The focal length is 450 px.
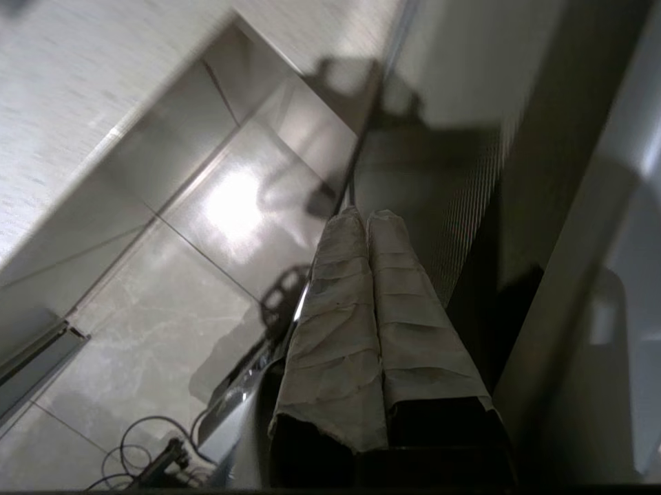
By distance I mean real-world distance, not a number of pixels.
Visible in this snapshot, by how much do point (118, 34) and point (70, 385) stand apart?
4.061ft

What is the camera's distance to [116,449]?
1.293 m

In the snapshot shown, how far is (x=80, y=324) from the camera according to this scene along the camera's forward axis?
1229 mm

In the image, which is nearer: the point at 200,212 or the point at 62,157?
the point at 62,157

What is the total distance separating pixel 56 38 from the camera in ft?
1.029

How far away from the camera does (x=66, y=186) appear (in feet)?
1.077

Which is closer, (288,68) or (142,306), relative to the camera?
(288,68)

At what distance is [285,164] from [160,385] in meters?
0.730

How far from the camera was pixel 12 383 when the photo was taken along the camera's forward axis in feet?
2.961

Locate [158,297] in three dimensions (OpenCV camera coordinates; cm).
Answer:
(-48.5, 14.0, 123.7)

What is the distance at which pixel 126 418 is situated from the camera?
1.282 meters

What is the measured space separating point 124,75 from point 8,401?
0.861 m

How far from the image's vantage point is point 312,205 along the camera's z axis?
1.235 metres

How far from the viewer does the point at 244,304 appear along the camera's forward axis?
4.142 ft

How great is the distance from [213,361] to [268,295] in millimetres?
253

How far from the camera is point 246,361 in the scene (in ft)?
4.220

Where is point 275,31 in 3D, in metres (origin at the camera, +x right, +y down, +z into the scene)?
(-0.042, -0.161, 0.332)

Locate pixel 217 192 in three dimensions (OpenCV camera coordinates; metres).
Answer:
(-0.307, -0.147, 1.200)

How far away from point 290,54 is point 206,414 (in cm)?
118.0

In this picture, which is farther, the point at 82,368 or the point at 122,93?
the point at 82,368

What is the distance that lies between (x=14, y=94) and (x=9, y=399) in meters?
0.823
